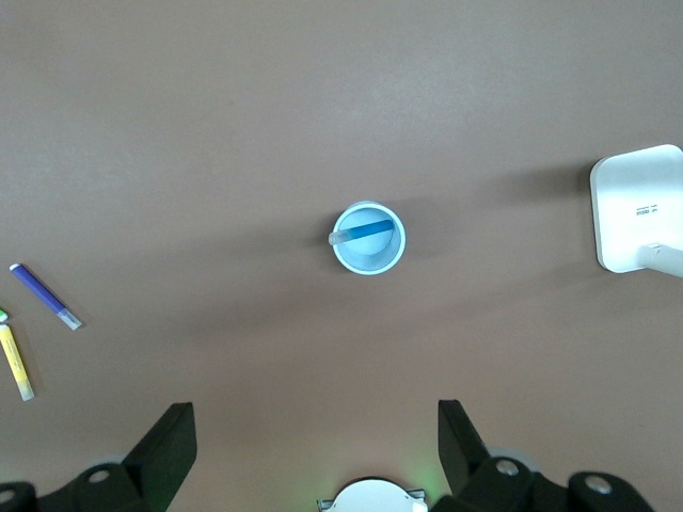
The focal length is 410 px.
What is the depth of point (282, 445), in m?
0.696
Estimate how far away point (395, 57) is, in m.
0.547
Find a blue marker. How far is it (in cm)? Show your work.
Pixel: (19, 271)
Edges: (13, 265), (78, 327)
Apparent size = sqrt((78 - 13)**2 + (327 - 265)**2) = 90 px
True size ~ 13.1 cm
Depth = focal length * true size / apparent size = 410 * 13.1 / 90 = 59.7 cm
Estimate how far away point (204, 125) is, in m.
0.575
